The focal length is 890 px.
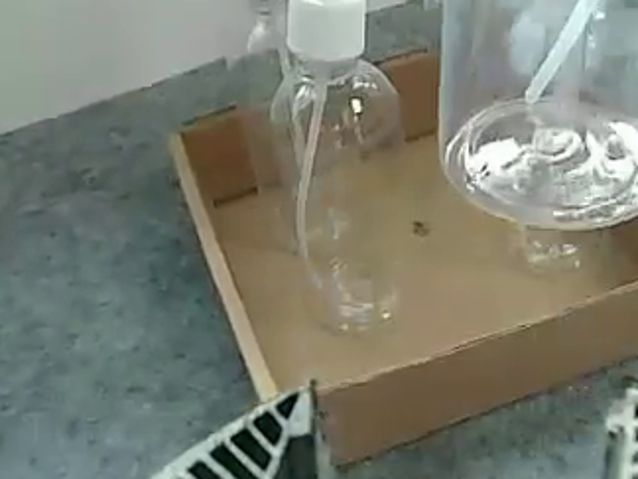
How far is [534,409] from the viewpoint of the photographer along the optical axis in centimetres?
28.5

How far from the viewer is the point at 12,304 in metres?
0.361

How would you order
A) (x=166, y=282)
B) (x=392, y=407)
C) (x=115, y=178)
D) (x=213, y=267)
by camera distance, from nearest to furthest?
(x=392, y=407)
(x=213, y=267)
(x=166, y=282)
(x=115, y=178)

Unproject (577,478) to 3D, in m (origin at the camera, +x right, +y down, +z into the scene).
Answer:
(0.078, 0.072, 0.264)

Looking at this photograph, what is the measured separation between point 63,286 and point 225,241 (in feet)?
0.223

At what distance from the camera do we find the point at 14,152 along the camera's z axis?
17.46 inches

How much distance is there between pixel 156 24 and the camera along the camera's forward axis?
1.482 ft

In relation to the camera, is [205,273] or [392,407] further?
[205,273]

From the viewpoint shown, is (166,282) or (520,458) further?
(166,282)

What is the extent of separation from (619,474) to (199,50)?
1.307 ft

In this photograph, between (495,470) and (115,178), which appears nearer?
(495,470)

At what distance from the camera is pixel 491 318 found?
1.031 ft

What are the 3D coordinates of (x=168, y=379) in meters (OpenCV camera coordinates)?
(-0.054, 0.050, 0.319)

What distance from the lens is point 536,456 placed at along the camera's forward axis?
0.272 m

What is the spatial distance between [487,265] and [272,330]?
0.277 ft

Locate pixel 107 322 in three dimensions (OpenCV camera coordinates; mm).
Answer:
(-82, 32, 346)

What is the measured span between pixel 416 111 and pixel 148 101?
0.148 meters

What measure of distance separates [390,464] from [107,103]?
0.878ft

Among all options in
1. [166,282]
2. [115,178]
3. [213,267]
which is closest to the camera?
[213,267]

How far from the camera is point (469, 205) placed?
1.179 ft

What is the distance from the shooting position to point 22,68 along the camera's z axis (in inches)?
17.42

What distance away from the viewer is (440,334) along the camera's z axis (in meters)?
0.312

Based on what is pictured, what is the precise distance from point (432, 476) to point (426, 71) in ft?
0.587
